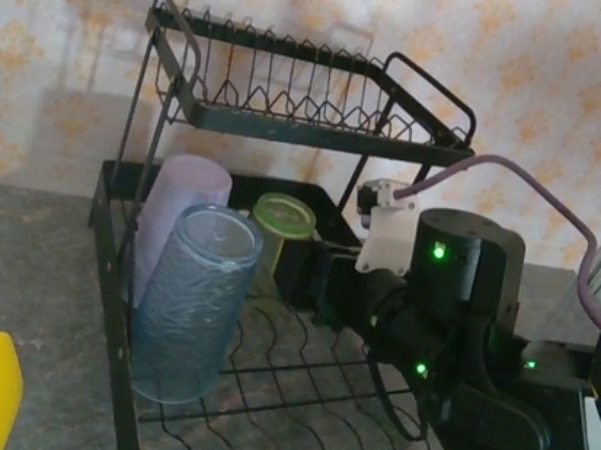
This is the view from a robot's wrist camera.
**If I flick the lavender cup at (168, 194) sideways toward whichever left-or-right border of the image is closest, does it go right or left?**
left

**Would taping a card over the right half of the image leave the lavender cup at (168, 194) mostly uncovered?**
yes

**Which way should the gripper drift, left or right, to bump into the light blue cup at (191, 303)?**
left

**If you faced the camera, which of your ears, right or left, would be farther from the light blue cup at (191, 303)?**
left

